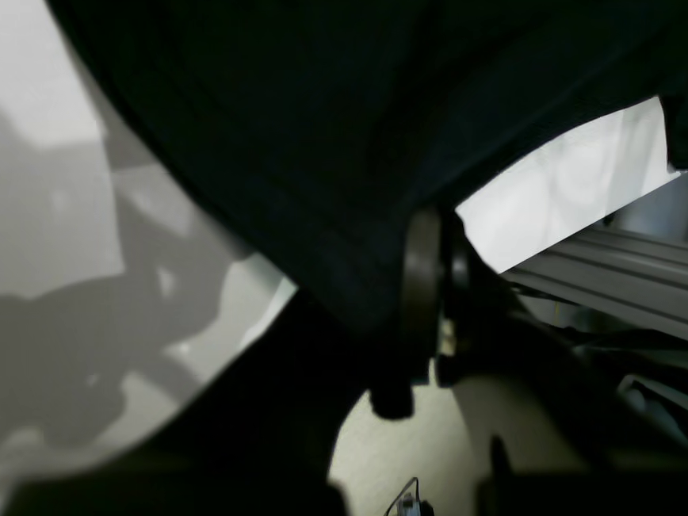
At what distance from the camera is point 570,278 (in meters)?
0.40

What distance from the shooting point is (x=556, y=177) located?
0.30 m

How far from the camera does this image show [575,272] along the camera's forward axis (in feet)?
1.29

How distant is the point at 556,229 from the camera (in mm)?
328

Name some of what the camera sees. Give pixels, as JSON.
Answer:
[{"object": "table", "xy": [9, 208]}, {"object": "t-shirt", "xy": [381, 105]}]

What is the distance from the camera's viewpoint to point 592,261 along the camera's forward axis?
38.2 cm

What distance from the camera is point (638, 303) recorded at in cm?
34.9

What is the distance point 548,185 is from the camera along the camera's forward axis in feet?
1.00
